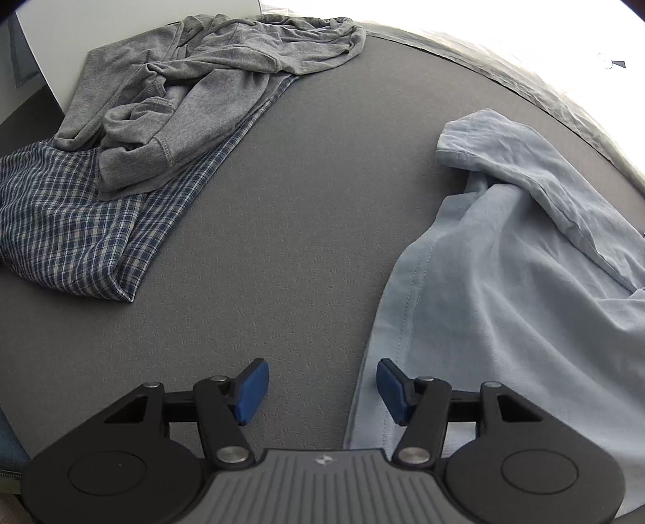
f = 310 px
Depth to the dark grey table at pixel (291, 224), please.
Answer: About 225 millimeters.
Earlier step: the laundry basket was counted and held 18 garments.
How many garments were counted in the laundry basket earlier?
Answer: 18 garments
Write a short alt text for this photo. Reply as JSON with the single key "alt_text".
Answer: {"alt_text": "A gripper with blue fingertips in front of grey, blue checked and light blue clothes on a dark grey surface."}
What's the distance to the blue checked garment at pixel (72, 224) from the camera position?
Answer: About 192 millimeters.
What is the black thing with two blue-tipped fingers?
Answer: A gripper
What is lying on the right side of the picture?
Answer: A light blue garment
Depth check: which is nearer the camera, the surface at (535, 140) or the surface at (313, 403)?
Answer: The surface at (313, 403).
Is the grey sweatshirt at pixel (192, 83) nearer to the point the photo was taken from than the crumpled light blue T-shirt at pixel (509, 281)?
Answer: No.
